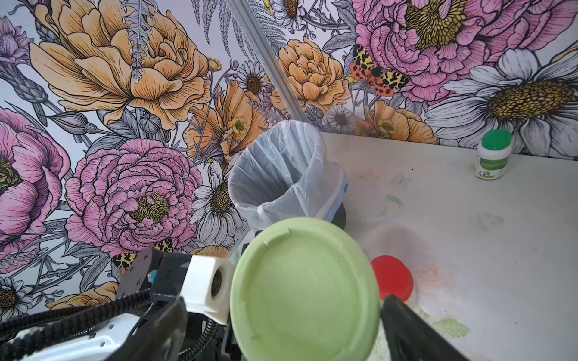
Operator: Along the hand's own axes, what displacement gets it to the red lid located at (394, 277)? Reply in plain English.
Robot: Using the gripper's own axes, the move from the fingertips to the red lid located at (394, 277) is 18.3 cm to the right, 18.7 cm down and 18.0 cm forward.
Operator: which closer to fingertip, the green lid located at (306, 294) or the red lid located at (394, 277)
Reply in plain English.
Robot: Measured against the green lid located at (306, 294) and the red lid located at (394, 277), the gripper tips sit closer to the green lid.
